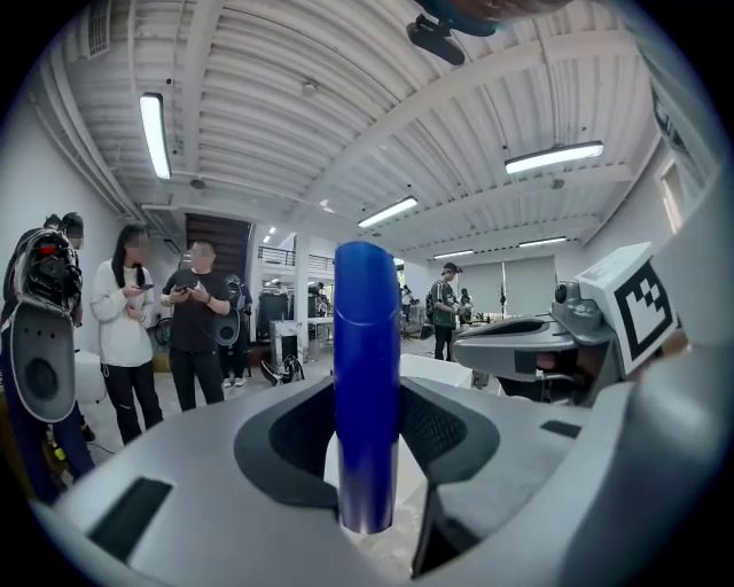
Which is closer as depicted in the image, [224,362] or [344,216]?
[224,362]

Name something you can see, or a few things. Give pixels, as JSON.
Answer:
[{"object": "bottle", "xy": [365, 377]}]

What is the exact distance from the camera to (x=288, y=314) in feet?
11.854

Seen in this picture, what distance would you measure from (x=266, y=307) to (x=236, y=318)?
1306 millimetres

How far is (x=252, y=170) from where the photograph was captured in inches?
73.83

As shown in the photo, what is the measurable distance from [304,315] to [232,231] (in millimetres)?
2439

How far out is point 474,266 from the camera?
476.7cm

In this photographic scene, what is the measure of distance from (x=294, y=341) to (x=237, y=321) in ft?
3.612

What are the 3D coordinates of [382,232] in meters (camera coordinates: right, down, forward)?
(0.443, -1.540, 4.243)

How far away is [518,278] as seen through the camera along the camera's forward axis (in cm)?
381.9

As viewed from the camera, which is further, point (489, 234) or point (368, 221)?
point (489, 234)

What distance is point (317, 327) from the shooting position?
3607mm

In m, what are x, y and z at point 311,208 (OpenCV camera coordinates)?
(-1.045, -1.655, 3.105)

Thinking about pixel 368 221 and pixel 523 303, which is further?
pixel 523 303

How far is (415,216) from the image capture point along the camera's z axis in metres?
3.346

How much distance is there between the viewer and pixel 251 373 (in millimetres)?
2473

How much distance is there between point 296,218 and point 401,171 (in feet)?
7.198

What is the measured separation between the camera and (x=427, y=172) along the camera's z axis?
2093 millimetres
